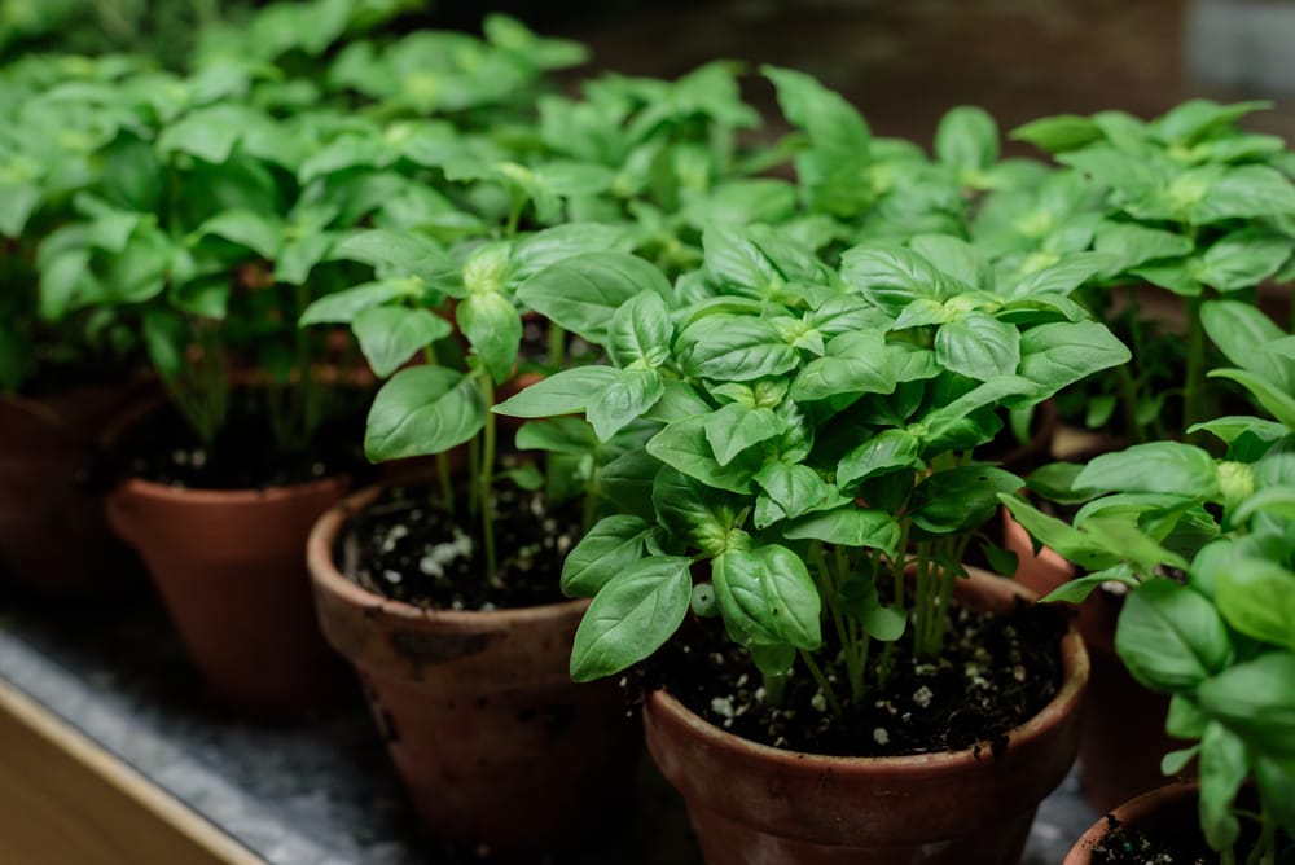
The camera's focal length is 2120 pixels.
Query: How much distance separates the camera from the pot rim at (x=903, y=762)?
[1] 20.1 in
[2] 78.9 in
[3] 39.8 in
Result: [1] 20.1 in
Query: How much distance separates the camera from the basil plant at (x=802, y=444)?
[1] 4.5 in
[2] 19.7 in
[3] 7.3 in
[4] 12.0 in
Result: [2] 19.7 in
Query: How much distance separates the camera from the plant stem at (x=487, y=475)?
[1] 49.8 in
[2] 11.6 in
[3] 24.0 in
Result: [3] 24.0 in
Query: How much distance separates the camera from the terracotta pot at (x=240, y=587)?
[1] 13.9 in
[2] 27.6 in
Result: [2] 27.6 in
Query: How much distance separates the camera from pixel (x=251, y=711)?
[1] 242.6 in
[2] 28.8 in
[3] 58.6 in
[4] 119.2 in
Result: [2] 28.8 in
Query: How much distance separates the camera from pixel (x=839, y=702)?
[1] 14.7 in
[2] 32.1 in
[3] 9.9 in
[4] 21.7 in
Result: [4] 21.7 in
